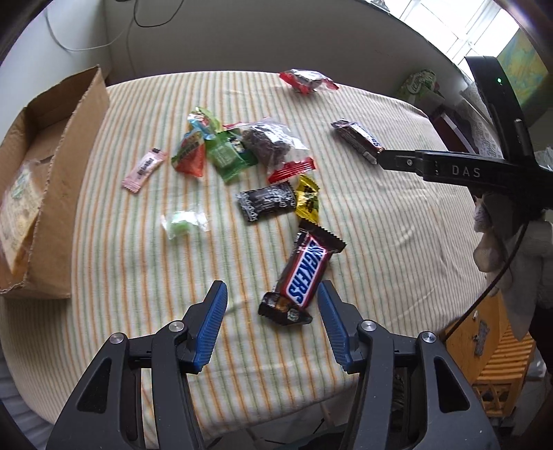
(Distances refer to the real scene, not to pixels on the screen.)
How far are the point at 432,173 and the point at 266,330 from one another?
0.547 feet

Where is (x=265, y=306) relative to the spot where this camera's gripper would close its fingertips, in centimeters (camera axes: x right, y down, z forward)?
(-0.4, 1.9, 1.2)

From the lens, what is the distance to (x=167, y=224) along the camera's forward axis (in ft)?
0.479

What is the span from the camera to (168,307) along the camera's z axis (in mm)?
135

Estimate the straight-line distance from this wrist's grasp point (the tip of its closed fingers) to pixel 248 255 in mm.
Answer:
40

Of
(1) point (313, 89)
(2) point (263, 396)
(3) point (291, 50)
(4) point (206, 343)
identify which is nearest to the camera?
(4) point (206, 343)

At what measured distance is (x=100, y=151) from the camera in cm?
16.3

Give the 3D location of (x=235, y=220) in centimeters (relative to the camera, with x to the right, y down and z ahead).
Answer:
(-3.0, -0.8, 17.1)

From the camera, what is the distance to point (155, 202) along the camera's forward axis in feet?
0.531

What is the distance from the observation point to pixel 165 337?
0.216ft

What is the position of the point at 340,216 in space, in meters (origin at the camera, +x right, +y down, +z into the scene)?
(0.065, -0.013, 0.196)

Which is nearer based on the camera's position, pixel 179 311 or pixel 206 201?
pixel 179 311

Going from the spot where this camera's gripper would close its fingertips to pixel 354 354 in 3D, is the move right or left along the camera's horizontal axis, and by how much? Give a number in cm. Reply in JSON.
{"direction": "right", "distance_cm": 3.0}

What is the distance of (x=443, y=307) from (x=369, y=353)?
0.226 metres

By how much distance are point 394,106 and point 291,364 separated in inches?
17.86

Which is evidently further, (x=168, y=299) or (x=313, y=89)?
(x=313, y=89)

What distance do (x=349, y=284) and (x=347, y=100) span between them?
0.283 m

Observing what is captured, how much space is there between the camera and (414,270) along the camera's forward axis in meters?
0.197

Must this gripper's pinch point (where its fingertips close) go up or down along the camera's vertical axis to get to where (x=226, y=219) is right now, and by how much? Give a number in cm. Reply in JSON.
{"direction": "up", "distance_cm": 4.3}

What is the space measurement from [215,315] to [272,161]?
14.0 cm

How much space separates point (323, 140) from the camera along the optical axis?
232 millimetres

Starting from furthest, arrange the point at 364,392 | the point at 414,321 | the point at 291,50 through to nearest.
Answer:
the point at 291,50 → the point at 414,321 → the point at 364,392

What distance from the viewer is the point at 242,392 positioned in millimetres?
124

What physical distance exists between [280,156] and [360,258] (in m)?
0.118

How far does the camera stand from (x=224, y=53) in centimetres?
48.1

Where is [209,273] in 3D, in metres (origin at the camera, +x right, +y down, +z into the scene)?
(-0.047, 0.032, 0.152)

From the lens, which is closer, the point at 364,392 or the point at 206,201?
the point at 364,392
